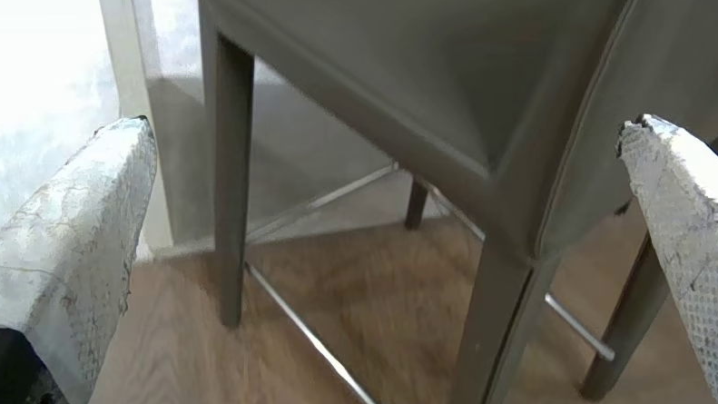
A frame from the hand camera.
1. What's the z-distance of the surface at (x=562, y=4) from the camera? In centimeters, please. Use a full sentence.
The z-distance from the camera to the surface at (x=562, y=4) is 54.4 cm.
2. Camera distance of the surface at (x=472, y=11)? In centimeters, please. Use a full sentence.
From where the picture was taken, the surface at (x=472, y=11) is about 51.7 cm away.
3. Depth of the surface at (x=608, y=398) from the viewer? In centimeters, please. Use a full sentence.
The surface at (x=608, y=398) appears at a camera distance of 89.2 cm.
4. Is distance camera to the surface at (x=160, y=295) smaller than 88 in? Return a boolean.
True
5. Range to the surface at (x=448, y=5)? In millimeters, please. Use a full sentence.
The surface at (x=448, y=5) appears at a camera distance of 523 mm.
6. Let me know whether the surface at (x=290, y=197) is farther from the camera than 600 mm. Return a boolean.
True
